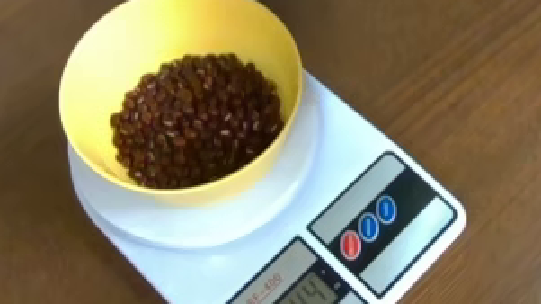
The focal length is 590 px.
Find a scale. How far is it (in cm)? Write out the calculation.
Pixel: (284, 265)
Edge pixels: (164, 297), (351, 110)
Size in the image = sqrt((351 - 164)**2 + (297 - 110)**2) = 264 px
Physical size ~ 15.0 cm
Depth = focal length * physical size / size in the image = 590 * 15.0 / 264 = 33.5 cm
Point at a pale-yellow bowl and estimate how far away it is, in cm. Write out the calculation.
Pixel: (180, 20)
Edge pixels: (74, 49), (289, 132)
Size in the image = sqrt((289 - 74)**2 + (132 - 49)**2) = 230 px
Physical size ~ 11.6 cm
Depth = focal length * physical size / size in the image = 590 * 11.6 / 230 = 29.8 cm
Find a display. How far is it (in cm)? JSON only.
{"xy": [310, 299], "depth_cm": 30.9}
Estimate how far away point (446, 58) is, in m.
0.391
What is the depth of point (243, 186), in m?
0.294
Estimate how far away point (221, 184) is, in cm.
27.7
